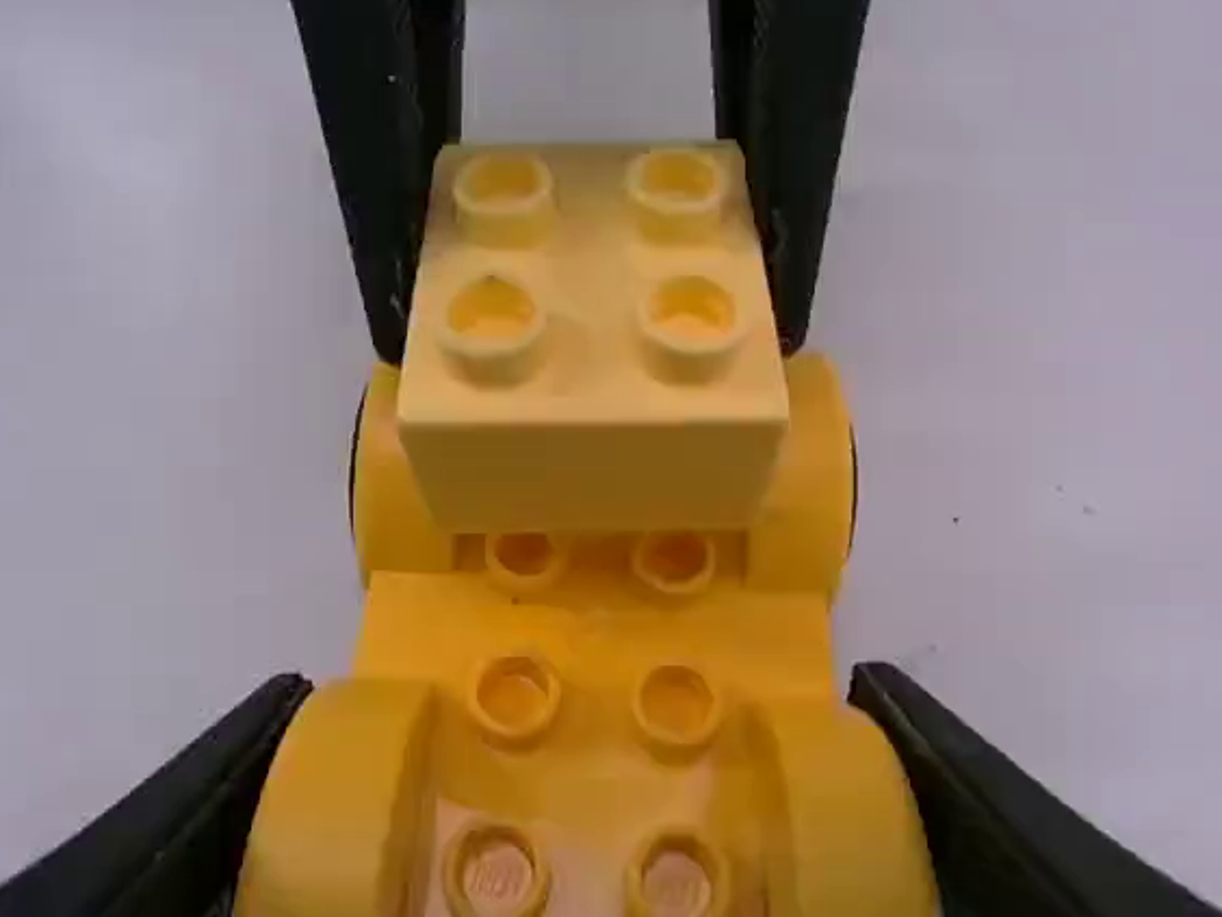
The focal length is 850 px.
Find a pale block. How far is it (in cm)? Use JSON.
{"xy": [592, 291], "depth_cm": 7.7}
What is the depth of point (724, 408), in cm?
7.0
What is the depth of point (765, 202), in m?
0.080
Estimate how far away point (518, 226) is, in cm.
7.9
